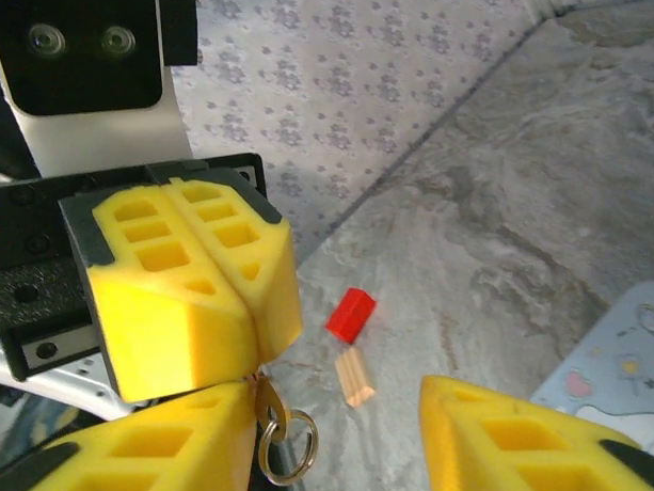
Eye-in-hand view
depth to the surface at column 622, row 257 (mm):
341
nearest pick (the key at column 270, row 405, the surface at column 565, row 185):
key at column 270, row 405
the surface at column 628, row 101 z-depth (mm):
447
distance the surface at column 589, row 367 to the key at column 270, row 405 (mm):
220
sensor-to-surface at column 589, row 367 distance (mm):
236
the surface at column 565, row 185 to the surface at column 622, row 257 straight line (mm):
118
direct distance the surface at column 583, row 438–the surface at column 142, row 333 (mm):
86
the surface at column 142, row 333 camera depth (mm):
92
